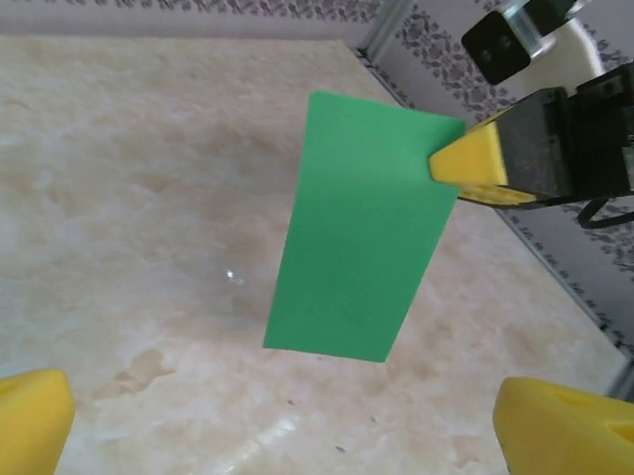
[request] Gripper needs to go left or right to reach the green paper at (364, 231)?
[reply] right
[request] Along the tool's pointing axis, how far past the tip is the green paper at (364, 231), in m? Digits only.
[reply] 0.154
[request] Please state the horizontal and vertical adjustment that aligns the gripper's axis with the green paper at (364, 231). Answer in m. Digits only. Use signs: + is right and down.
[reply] 0.046, 0.031
